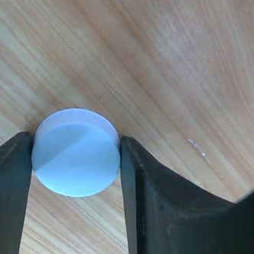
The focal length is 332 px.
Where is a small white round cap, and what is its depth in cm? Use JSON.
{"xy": [76, 157], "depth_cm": 13.7}
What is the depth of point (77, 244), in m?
0.179
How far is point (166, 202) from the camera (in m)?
0.071
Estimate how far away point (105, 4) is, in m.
0.125
